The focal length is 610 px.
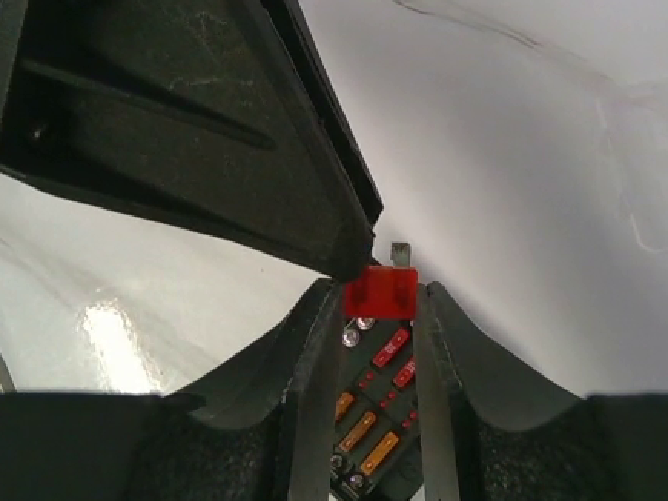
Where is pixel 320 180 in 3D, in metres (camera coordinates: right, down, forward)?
(-0.003, -0.015, 0.130)

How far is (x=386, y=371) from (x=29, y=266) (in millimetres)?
204

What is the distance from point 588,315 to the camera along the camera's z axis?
0.926ft

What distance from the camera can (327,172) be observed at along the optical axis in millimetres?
130

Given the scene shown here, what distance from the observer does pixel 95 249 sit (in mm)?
333

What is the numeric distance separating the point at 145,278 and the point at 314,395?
0.861 feet

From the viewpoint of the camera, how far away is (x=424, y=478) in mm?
90

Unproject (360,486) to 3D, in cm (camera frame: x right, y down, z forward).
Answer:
(1.1, 9.7, 25.3)

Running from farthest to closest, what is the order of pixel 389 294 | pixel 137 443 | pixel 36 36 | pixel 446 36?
1. pixel 446 36
2. pixel 389 294
3. pixel 36 36
4. pixel 137 443

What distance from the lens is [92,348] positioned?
31.9cm

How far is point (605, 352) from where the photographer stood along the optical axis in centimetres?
27.7

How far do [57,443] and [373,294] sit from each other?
0.115m

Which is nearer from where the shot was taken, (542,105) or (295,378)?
(295,378)

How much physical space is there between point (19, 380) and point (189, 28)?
26.4cm

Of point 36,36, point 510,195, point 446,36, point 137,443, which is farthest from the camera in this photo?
point 446,36

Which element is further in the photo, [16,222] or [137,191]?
[16,222]

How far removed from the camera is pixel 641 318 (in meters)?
0.278

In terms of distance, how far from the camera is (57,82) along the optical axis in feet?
0.415

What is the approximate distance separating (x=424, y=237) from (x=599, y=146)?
104 millimetres

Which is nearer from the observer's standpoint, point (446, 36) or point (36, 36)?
point (36, 36)

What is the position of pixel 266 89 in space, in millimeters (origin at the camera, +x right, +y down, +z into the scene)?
(-14, -33, 124)

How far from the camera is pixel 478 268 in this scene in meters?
0.297

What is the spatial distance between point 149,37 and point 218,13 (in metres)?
0.015
